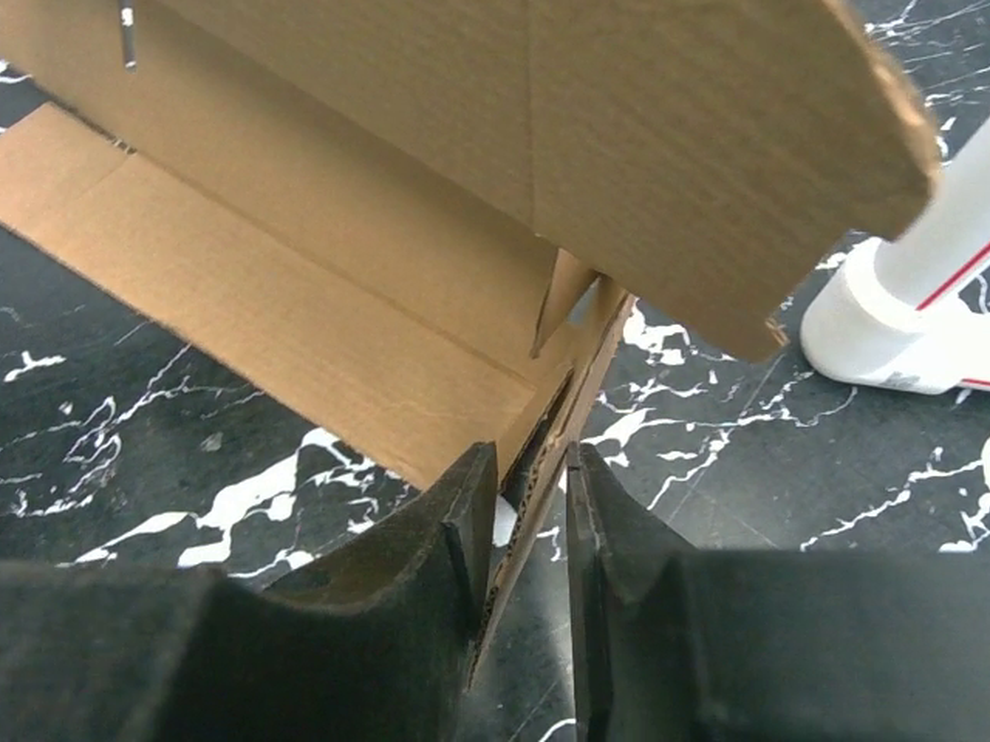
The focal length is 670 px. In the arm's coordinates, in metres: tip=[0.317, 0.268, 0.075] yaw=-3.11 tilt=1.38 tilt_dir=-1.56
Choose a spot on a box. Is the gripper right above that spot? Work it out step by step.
Box: pixel (254, 178)
Going straight down, the gripper lands at: (512, 530)
Offset right in the image ≈ -0.088 m
Offset up in the image ≈ 0.105 m
Image right, in the arm's axes = (cos(yaw), sin(yaw)) = (cos(-3.11), sin(-3.11)) = (-1.000, -0.032)
Image up, in the arm's axes = (-sin(yaw), cos(yaw)) = (0.032, -1.000)
Move = offset right × image right + offset up × image up = -0.088 × (-1.000, -0.032) + 0.105 × (0.032, -1.000) = (0.091, -0.102) m
Goal = tip + move = (0.317, 0.268) + (0.091, -0.102) = (0.408, 0.166) m
Length of the move = √(0.091² + (-0.102)²) = 0.137 m
Lined up (within 0.02 m)? 0.137 ≥ 0.02, so no
